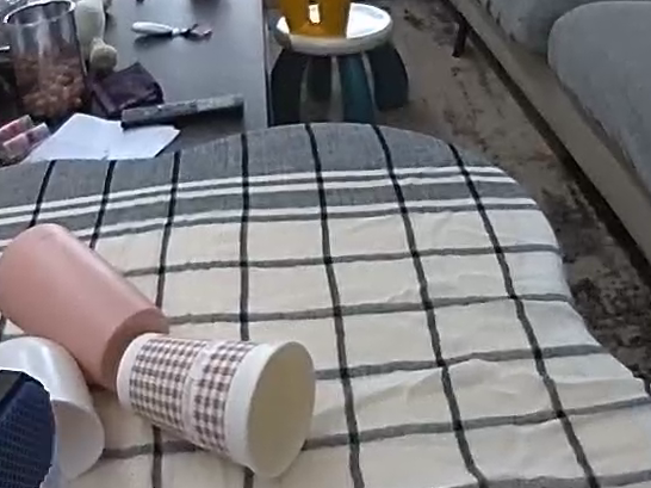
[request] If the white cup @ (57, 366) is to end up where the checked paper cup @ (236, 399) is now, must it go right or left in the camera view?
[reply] right
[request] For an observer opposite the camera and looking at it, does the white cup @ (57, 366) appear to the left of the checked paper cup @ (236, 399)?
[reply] no
